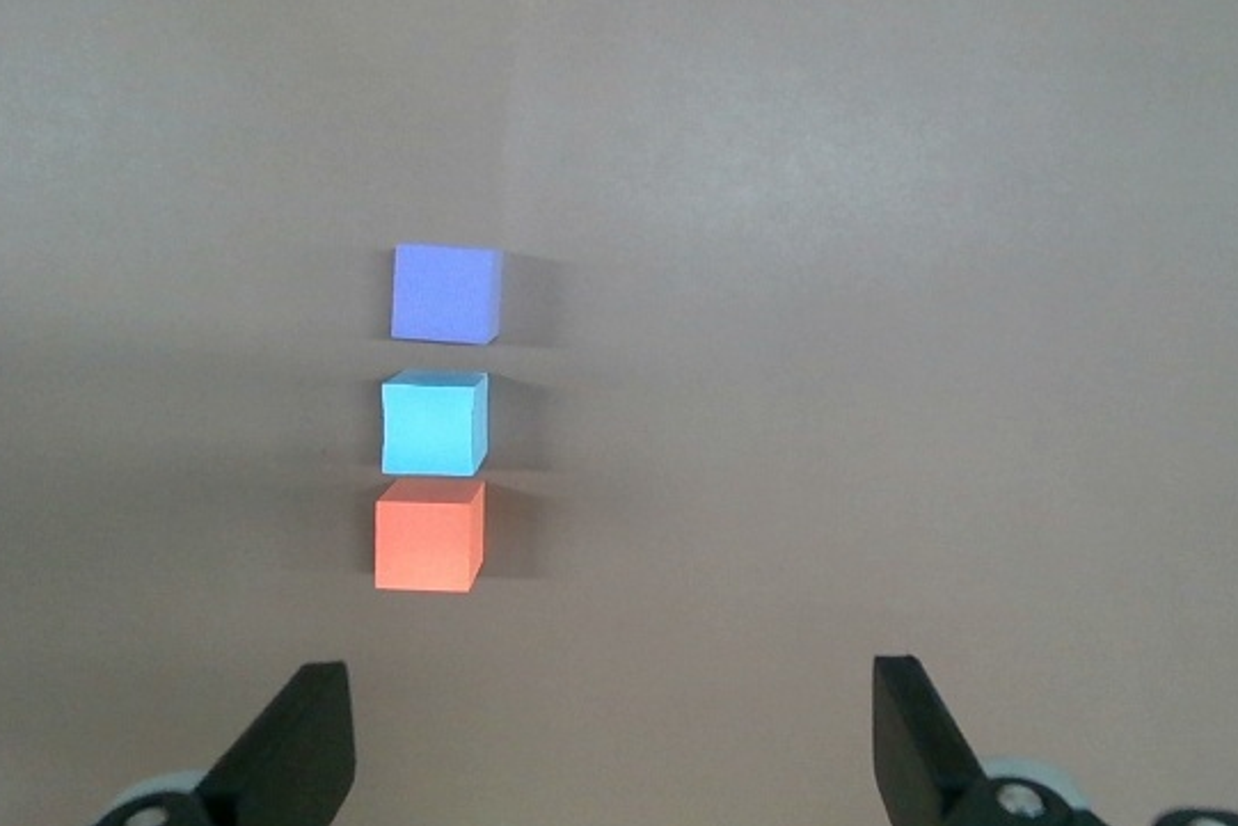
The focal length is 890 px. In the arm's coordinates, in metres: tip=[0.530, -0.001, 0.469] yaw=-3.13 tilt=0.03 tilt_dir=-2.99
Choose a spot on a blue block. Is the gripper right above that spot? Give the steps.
Blue block: pixel (433, 415)
Spot straight below the gripper: (631, 362)
Gap right in the image ≈ -0.127 m
Gap up in the image ≈ -0.026 m
Image right, in the arm's axes = (cos(yaw), sin(yaw)) = (cos(-3.13), sin(-3.13)) = (-1.000, -0.012)
Image up, in the arm's axes = (-sin(yaw), cos(yaw)) = (0.012, -1.000)
Move = gap right · image right + gap up · image up = -0.127 · (-1.000, -0.012) + (-0.026) · (0.012, -1.000) = (0.127, 0.028) m
New position = tip + move = (0.530, -0.001) + (0.127, 0.028) = (0.657, 0.027) m
Length of the move = √(0.127² + 0.028²) = 0.130 m
Lined up (within 0.02 m)? 0.130 ≥ 0.02, so no
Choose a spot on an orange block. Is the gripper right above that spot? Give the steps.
Orange block: pixel (429, 518)
Spot straight below the gripper: (631, 362)
Gap right in the image ≈ -0.134 m
Gap up in the image ≈ -0.093 m
Image right, in the arm's axes = (cos(yaw), sin(yaw)) = (cos(-3.13), sin(-3.13)) = (-1.000, -0.012)
Image up, in the arm's axes = (-sin(yaw), cos(yaw)) = (0.012, -1.000)
Move = gap right · image right + gap up · image up = -0.134 · (-1.000, -0.012) + (-0.093) · (0.012, -1.000) = (0.133, 0.095) m
New position = tip + move = (0.530, -0.001) + (0.133, 0.095) = (0.663, 0.094) m
Length of the move = √(0.133² + 0.095²) = 0.163 m
Lined up (within 0.02 m)? 0.163 ≥ 0.02, so no
